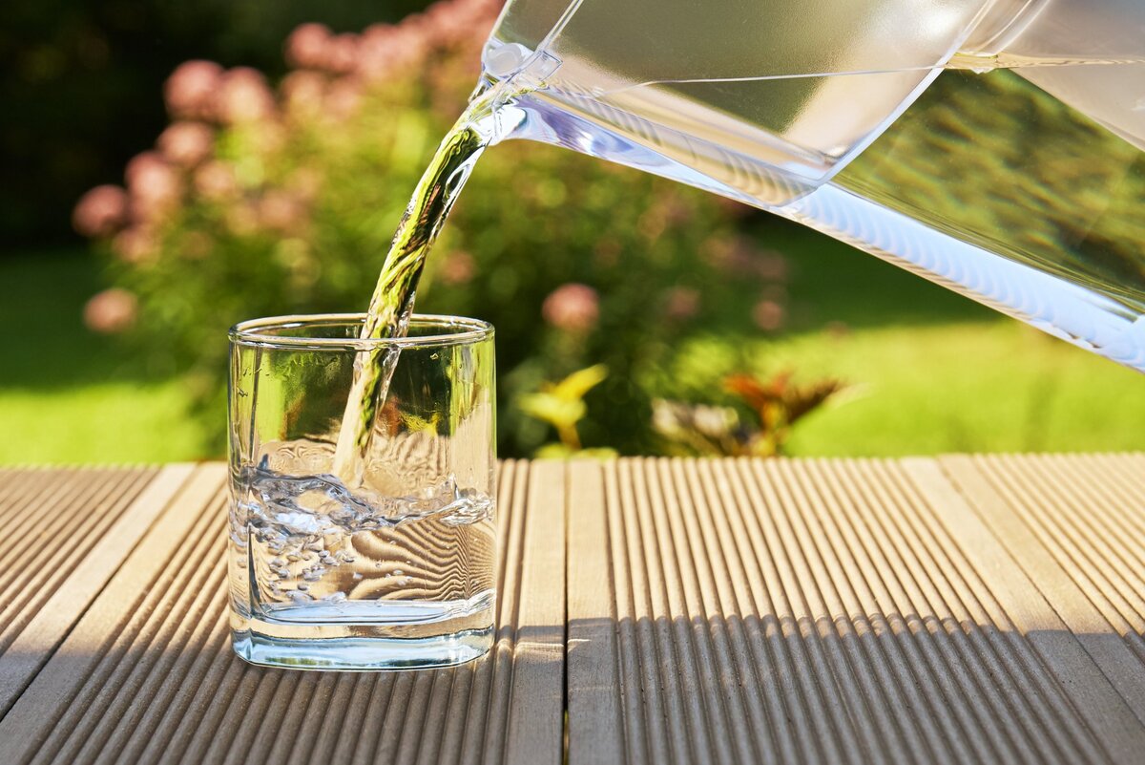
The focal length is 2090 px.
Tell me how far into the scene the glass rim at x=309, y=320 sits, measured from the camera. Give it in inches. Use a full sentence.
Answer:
The glass rim at x=309, y=320 has a depth from the camera of 23.4 inches.
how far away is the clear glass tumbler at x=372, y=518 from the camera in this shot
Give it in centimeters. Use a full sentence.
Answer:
From where the picture was taken, the clear glass tumbler at x=372, y=518 is about 55.3 centimeters away.
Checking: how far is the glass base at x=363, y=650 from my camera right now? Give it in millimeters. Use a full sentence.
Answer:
In camera coordinates, the glass base at x=363, y=650 has a depth of 555 millimeters.
